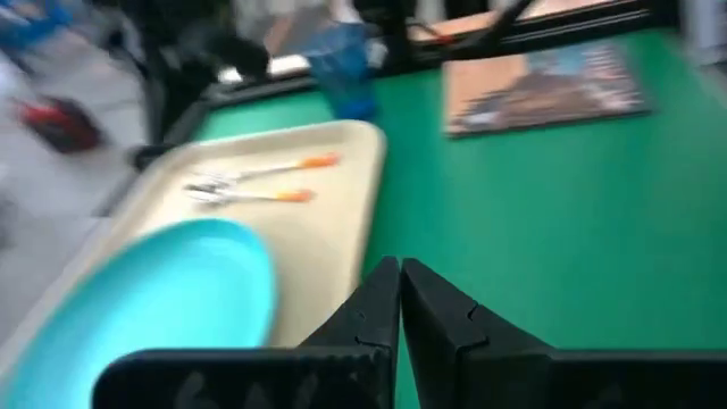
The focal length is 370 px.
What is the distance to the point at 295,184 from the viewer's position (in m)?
0.461

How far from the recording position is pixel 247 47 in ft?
0.893

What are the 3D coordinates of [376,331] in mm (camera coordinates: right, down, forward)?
(2, 21, 63)

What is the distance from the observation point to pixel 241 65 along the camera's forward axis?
277 mm

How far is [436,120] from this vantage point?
1.553 ft

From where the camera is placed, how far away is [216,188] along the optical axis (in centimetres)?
50.5

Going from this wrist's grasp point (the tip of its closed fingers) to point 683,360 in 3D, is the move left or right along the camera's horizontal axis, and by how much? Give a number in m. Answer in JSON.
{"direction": "right", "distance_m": 0.020}

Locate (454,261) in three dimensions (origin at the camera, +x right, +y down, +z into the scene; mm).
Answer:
(78, 48, 327)

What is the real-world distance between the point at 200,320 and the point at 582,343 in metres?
0.325

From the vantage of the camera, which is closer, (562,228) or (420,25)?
(562,228)

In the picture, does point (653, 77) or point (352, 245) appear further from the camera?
point (653, 77)

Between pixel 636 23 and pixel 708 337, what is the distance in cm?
43.8

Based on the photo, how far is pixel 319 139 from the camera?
501 mm

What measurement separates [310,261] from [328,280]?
3.3 cm

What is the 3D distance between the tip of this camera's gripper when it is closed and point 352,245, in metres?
0.233

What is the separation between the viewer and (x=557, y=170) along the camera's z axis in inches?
14.31

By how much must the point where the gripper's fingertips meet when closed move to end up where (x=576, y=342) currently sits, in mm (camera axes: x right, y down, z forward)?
(137, 75, 147)

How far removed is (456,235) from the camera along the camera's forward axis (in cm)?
34.6

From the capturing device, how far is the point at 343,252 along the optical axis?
0.366 metres

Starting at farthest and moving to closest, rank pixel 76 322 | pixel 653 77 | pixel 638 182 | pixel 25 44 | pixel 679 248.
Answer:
pixel 25 44
pixel 653 77
pixel 76 322
pixel 638 182
pixel 679 248

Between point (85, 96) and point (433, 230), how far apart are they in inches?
189.57

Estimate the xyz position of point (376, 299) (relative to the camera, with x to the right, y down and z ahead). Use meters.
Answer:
(0.002, 0.019, 0.075)

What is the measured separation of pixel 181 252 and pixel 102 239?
5.19 inches

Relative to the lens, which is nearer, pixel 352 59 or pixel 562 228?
pixel 562 228

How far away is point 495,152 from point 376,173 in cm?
13.3

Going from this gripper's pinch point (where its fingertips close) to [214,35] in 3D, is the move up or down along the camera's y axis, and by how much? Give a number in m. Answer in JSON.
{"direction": "up", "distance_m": 0.144}

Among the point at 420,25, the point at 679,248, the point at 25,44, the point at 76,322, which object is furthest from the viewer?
the point at 25,44
